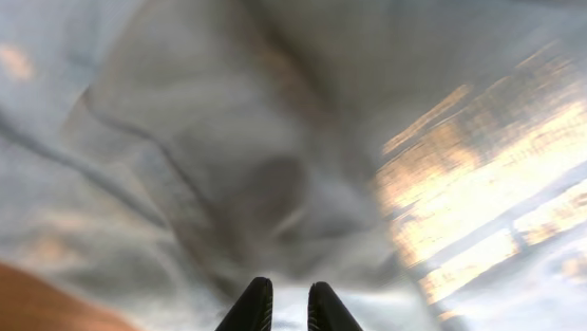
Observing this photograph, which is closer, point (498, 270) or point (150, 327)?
point (498, 270)

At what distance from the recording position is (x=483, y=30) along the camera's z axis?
10.7 centimetres

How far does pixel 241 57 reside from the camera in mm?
113

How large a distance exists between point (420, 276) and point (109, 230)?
136 millimetres

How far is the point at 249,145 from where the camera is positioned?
0.126 meters

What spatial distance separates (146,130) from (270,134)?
0.046m

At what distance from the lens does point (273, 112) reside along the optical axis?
4.74 inches

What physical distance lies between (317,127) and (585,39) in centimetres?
8.8

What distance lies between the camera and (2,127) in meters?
0.126

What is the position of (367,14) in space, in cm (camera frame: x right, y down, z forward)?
(2.3, -4.6, 10.6)

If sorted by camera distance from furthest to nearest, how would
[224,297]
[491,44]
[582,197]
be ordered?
[224,297] → [582,197] → [491,44]

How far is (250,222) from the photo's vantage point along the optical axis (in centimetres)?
14.1

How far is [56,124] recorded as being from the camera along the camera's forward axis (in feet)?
0.409

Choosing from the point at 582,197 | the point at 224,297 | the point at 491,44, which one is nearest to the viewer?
the point at 491,44

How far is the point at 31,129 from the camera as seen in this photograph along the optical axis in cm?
12.6

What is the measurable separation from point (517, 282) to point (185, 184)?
0.149 m

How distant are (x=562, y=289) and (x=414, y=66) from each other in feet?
0.406

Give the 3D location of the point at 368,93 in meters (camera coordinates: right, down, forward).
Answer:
(0.025, -0.024, 0.117)

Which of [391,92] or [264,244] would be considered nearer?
[391,92]

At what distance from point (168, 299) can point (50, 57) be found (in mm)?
112

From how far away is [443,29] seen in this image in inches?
4.23

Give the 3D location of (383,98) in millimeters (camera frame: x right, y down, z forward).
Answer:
(31, -23, 117)

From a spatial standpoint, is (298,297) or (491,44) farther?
(298,297)
